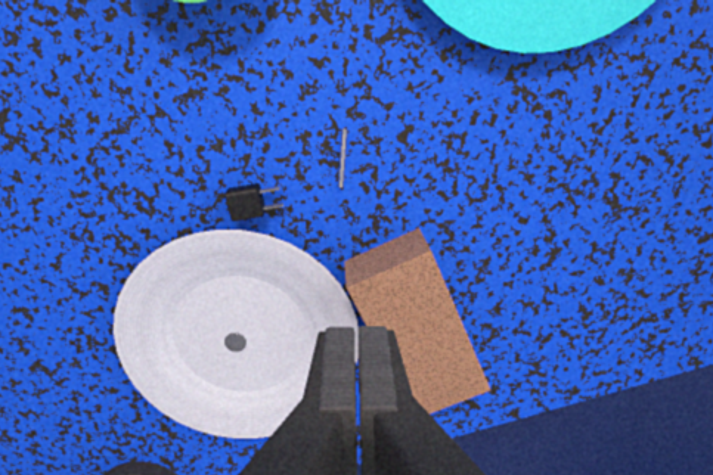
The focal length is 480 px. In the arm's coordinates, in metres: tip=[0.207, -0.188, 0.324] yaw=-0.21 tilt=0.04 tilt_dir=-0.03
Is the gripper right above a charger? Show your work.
Charger: pixel (248, 201)
Going straight down, the gripper lands at: (340, 179)
Offset right in the image ≈ -0.067 m
Offset up in the image ≈ -0.010 m
Image right, in the arm's axes = (cos(yaw), sin(yaw)) = (cos(-0.21), sin(-0.21)) = (0.978, -0.208)
Image up, in the arm's axes = (-sin(yaw), cos(yaw)) = (0.208, 0.978)
Move = offset right · image right + offset up · image up = -0.067 · (0.978, -0.208) + (-0.010) · (0.208, 0.978) = (-0.068, 0.004) m
Target = tip + move = (0.207, -0.188) + (-0.068, 0.004) = (0.139, -0.184) m
Distance to move = √((-0.068)² + 0.004²) = 0.068 m
Lined up (within 0.02 m)? 0.068 ≥ 0.02, so no
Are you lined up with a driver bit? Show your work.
Driver bit: pixel (343, 158)
Going straight down, the gripper lands at: (340, 179)
Offset right in the image ≈ 0.002 m
Offset up in the image ≈ 0.015 m
Image right, in the arm's axes = (cos(yaw), sin(yaw)) = (cos(-0.21), sin(-0.21)) = (0.978, -0.208)
Image up, in the arm's axes = (-sin(yaw), cos(yaw)) = (0.208, 0.978)
Move = offset right · image right + offset up · image up = 0.002 · (0.978, -0.208) + 0.015 · (0.208, 0.978) = (0.005, 0.014) m
Target = tip + move = (0.207, -0.188) + (0.005, 0.014) = (0.212, -0.174) m
Distance to move = √(0.005² + 0.014²) = 0.015 m
Lined up (within 0.02 m)? 0.015 < 0.02, so yes
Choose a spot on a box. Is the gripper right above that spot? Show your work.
Box: pixel (418, 319)
Going straight down, the gripper lands at: (340, 179)
Offset right in the image ≈ 0.053 m
Offset up in the image ≈ -0.095 m
Image right, in the arm's axes = (cos(yaw), sin(yaw)) = (cos(-0.21), sin(-0.21)) = (0.978, -0.208)
Image up, in the arm's axes = (-sin(yaw), cos(yaw)) = (0.208, 0.978)
Move = offset right · image right + offset up · image up = 0.053 · (0.978, -0.208) + (-0.095) · (0.208, 0.978) = (0.032, -0.104) m
Target = tip + move = (0.207, -0.188) + (0.032, -0.104) = (0.239, -0.292) m
Distance to move = √(0.032² + (-0.104)²) = 0.109 m
Lined up (within 0.02 m)? 0.109 ≥ 0.02, so no
